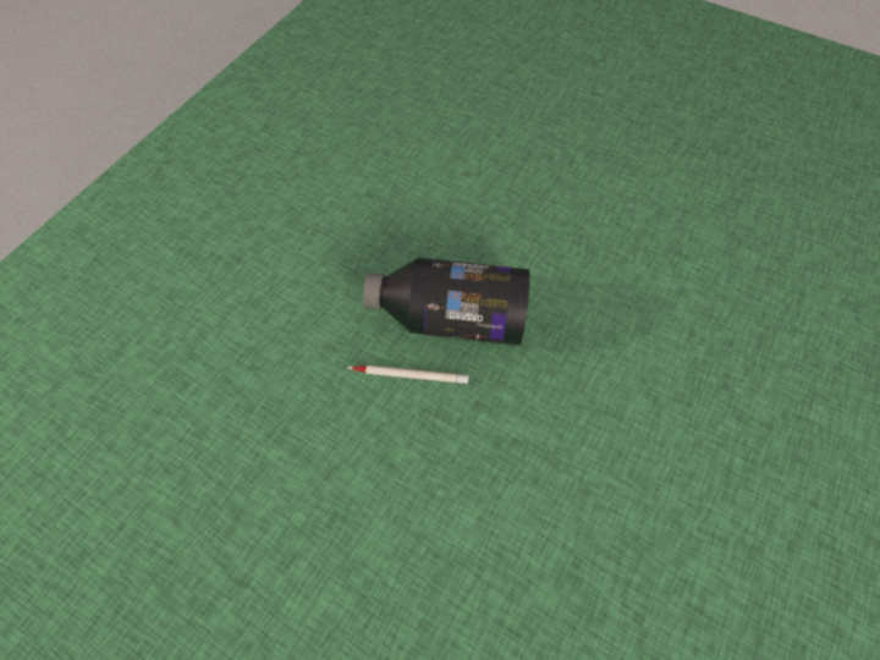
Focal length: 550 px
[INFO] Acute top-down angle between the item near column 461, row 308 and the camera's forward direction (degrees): 82
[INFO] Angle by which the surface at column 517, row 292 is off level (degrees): 10
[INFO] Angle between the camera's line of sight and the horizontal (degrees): 63
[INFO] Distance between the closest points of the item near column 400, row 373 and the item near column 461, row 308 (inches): 1.1
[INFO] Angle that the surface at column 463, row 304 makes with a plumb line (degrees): 54
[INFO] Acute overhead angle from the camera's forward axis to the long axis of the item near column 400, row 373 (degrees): 83
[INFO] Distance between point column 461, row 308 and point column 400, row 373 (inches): 3.0
